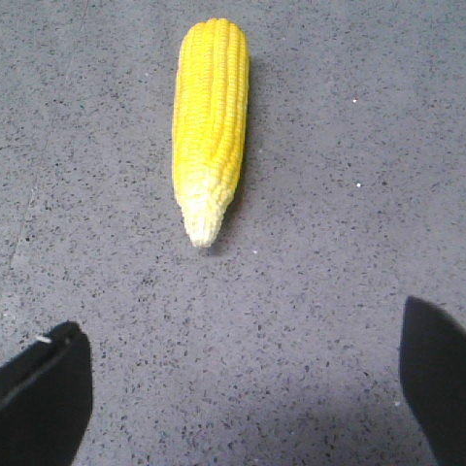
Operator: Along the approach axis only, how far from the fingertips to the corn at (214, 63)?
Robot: 24.4 cm or so.
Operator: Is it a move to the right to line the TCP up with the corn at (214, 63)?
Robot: No
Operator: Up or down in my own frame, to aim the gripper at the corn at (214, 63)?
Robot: It's up.
